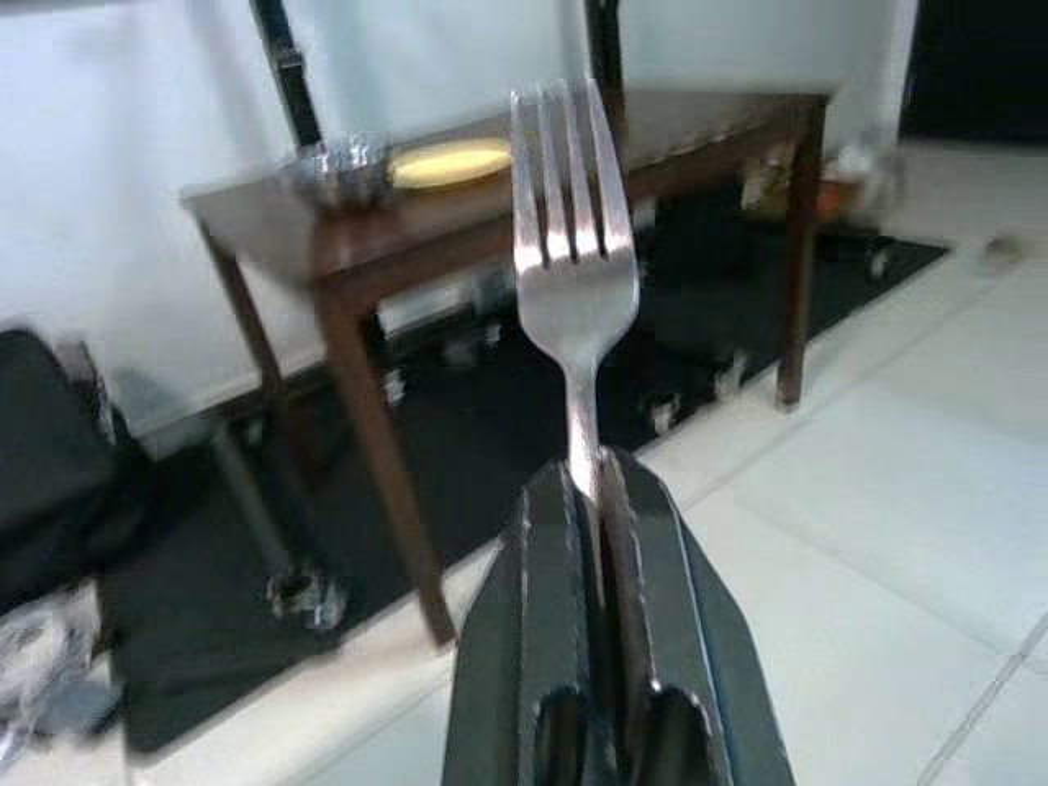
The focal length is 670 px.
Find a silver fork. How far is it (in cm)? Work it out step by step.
Location: (577, 279)
Edges: (517, 300), (638, 291)
Apparent size = sqrt((638 - 517)^2 + (300 - 291)^2) = 121 px
Real size ≈ 2.3 cm
Depth = focal length * real size / apparent size = 670 * 2.3 / 121 = 12.7 cm
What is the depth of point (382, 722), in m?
0.886
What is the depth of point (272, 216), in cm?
88.3
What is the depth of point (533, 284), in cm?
12.9
